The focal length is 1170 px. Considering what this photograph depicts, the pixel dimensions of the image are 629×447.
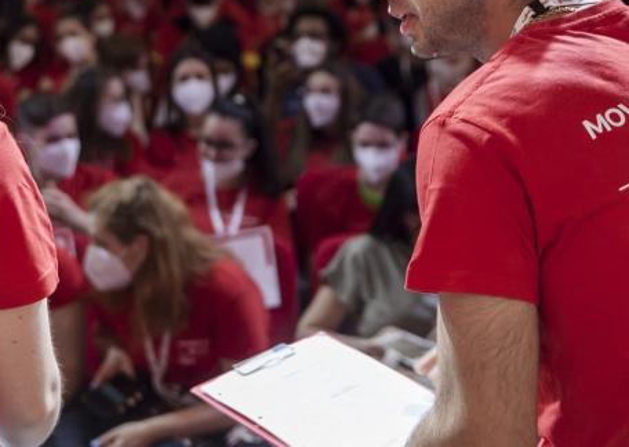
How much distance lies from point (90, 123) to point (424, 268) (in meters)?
4.12

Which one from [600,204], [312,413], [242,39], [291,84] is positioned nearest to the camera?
[600,204]

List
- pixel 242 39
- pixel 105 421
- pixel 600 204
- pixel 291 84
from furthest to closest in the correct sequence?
1. pixel 242 39
2. pixel 291 84
3. pixel 105 421
4. pixel 600 204

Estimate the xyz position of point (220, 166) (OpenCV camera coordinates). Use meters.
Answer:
(-0.38, -0.23, 4.73)

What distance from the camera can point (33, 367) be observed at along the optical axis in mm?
1399

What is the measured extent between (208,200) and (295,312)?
658 millimetres

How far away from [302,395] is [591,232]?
2.06 feet

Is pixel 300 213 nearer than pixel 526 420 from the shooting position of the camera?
No

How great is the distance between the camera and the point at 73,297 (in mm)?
3696

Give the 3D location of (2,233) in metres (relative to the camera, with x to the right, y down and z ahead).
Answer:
(-0.35, 0.01, 1.29)

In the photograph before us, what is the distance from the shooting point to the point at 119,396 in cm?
362

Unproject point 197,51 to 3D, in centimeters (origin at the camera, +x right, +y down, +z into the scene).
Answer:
(-60, -89, 604)

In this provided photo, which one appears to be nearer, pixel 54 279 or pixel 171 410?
pixel 54 279

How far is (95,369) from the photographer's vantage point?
3786 mm

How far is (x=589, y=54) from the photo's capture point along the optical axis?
1.35m

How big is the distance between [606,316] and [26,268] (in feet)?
2.12

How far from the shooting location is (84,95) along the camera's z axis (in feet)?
17.3

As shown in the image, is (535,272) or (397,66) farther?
(397,66)

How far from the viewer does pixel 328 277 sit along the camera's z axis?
161 inches

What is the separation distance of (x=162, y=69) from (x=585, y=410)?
17.8 feet

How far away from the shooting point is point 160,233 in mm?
3588

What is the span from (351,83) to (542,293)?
4.39 meters

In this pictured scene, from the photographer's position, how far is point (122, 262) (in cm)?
362
